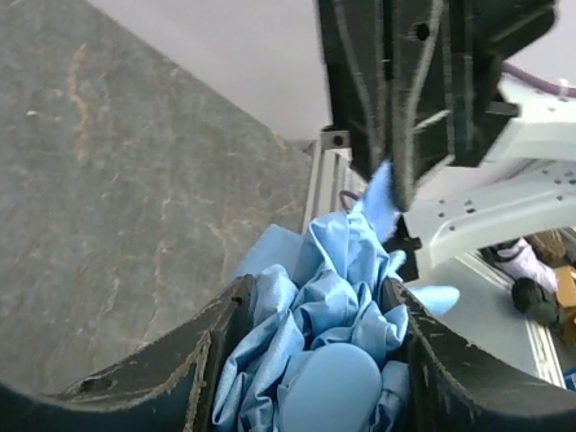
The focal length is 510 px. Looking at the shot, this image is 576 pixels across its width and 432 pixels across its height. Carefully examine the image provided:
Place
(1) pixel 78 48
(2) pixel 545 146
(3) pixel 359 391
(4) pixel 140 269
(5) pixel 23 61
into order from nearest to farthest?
(3) pixel 359 391 → (2) pixel 545 146 → (4) pixel 140 269 → (5) pixel 23 61 → (1) pixel 78 48

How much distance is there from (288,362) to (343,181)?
72.0 cm

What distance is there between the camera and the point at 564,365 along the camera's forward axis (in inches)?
105.69

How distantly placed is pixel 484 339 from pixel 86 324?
617mm

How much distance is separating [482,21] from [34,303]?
1.229 ft

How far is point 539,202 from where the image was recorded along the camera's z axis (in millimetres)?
459

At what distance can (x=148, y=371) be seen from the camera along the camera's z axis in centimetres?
8.3

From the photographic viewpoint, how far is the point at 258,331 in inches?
4.33

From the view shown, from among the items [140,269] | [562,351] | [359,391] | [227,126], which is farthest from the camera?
[562,351]

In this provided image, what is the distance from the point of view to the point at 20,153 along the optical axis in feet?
1.572

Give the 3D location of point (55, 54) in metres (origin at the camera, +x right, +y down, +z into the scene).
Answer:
(-0.257, -0.179, 0.580)

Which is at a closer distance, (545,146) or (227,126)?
(545,146)

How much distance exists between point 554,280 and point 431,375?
103.8 cm

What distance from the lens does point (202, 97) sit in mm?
706

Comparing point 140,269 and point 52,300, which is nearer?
point 52,300

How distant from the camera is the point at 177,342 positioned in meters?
0.098

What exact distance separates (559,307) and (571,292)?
228.6cm

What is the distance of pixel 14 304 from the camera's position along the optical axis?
0.399 m

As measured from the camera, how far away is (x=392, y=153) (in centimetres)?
20.8

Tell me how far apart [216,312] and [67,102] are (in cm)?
50.6

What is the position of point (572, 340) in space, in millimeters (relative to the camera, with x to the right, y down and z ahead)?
(1723, 756, 2927)

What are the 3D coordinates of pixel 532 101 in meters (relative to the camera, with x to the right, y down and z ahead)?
(0.185, -0.087, 0.371)

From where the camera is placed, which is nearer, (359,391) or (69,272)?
(359,391)
